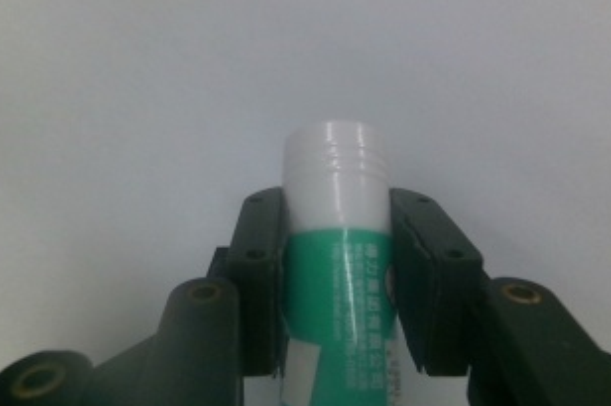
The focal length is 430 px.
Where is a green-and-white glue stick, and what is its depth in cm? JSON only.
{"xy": [340, 397], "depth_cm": 7.0}
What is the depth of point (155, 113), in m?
0.160
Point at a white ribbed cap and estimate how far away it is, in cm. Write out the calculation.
Pixel: (334, 159)
Edges: (284, 177), (385, 177)
Size in the image = 385 - 284 = 101 px
Actual size ≈ 2.3 cm
Depth = focal length * actual size / size in the image = 430 * 2.3 / 101 = 9.8 cm
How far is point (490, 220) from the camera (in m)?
0.141
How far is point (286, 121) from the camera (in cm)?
15.9
